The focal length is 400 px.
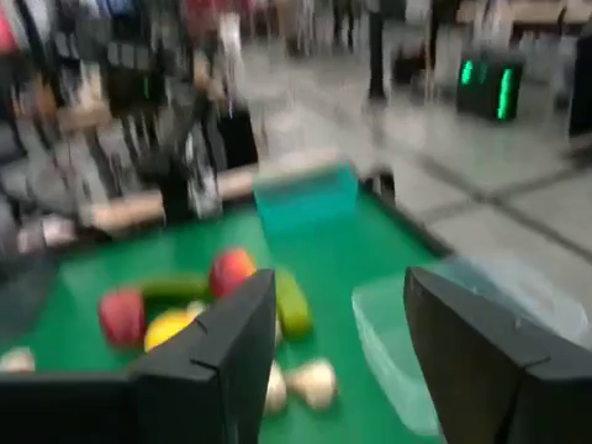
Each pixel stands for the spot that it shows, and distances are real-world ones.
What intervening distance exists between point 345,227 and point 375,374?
31.7 cm

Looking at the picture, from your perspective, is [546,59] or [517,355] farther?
[546,59]

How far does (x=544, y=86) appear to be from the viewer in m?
4.22

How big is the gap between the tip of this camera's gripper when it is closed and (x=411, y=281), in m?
0.02

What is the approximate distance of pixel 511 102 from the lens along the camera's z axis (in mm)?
3777

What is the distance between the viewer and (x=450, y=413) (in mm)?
79

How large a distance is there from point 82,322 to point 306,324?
0.34 metres

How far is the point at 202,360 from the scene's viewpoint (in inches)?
2.45

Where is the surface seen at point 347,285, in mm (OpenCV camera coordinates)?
(75, 93, 588)

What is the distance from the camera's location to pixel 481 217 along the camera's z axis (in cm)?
246.0

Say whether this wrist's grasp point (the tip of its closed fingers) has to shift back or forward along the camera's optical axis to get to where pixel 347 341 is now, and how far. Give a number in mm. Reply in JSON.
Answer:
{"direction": "forward", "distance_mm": 392}

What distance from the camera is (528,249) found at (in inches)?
84.45

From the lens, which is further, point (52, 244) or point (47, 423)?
point (52, 244)

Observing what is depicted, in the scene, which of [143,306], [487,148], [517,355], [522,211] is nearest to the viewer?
[517,355]

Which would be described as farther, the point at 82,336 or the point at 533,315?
the point at 82,336

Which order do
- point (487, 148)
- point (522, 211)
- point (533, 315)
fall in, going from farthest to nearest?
point (487, 148) → point (522, 211) → point (533, 315)

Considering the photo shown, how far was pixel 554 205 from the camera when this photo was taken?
2.47 m

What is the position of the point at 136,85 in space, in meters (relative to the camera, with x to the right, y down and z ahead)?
(-0.228, -0.194, 0.570)

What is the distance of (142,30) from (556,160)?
3228mm

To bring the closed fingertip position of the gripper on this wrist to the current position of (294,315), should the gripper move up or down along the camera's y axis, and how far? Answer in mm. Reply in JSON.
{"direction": "down", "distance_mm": 99}

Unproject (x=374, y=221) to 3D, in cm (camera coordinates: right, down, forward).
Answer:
(14.2, -0.1, 72.9)

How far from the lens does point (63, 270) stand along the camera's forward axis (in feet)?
2.32

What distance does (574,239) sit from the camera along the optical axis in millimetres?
2170

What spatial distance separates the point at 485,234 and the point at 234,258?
211.7 cm

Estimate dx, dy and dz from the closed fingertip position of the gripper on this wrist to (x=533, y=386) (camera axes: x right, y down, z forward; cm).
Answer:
(2.1, 0.3, -5.7)

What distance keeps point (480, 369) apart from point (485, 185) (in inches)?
118.42

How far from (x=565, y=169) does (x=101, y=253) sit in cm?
312.7
